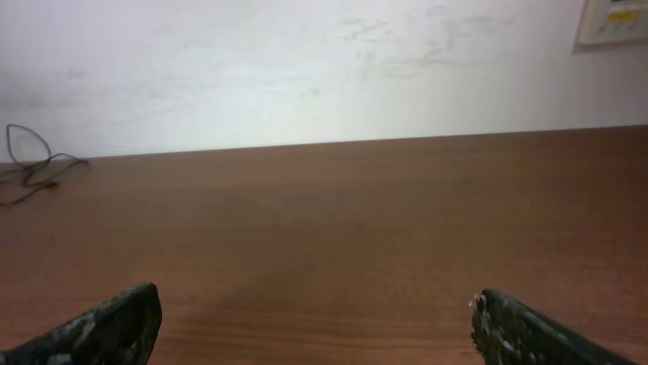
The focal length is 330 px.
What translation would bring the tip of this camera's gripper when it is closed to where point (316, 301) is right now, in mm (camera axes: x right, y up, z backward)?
(-4, -79, -216)

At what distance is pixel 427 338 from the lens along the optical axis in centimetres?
26.6

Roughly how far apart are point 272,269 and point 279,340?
8.8 centimetres

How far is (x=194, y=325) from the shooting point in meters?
0.302

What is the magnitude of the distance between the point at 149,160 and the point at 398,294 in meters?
0.572

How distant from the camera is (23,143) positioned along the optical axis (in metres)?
0.724

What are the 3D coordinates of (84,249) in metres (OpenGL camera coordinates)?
(-0.309, -0.090, -0.425)

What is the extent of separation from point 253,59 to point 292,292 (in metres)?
0.427

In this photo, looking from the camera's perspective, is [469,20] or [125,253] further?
[469,20]

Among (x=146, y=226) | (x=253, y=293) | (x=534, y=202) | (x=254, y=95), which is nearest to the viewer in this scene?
(x=253, y=293)

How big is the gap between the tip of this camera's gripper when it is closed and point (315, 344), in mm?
205

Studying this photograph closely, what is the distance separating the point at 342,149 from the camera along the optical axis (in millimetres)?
605

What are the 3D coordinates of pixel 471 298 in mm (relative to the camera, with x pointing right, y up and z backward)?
(136, -106, -295)

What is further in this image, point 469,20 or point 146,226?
point 469,20

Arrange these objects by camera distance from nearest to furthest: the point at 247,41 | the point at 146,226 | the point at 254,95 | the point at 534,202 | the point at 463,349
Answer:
the point at 463,349 → the point at 534,202 → the point at 146,226 → the point at 247,41 → the point at 254,95

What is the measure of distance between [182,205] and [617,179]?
23.93 inches

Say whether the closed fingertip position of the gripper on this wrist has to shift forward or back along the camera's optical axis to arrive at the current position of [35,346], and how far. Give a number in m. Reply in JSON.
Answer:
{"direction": "back", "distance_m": 0.036}

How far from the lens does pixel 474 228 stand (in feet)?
1.241

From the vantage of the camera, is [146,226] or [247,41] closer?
[146,226]

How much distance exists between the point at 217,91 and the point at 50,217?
339 millimetres

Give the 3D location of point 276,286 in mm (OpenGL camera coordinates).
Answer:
(-45, -106, -333)

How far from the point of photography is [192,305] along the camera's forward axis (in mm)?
322

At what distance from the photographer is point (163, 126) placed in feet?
2.193

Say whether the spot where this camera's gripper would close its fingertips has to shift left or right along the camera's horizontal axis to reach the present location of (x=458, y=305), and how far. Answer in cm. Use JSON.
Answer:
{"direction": "right", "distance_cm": 12.2}

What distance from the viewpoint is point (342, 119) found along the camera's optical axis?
621 millimetres

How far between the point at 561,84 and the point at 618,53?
0.084m

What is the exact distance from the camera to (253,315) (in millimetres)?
305
